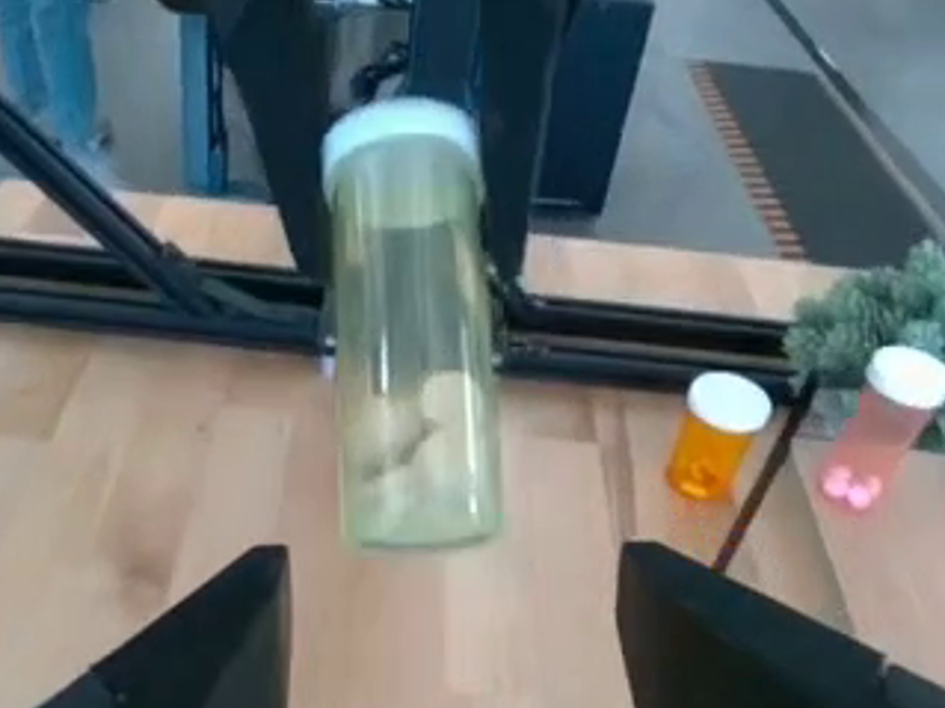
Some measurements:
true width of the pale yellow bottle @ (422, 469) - 0.022 meters.
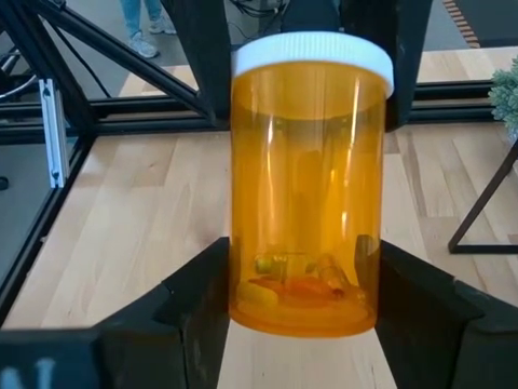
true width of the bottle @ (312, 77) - 0.037 meters.
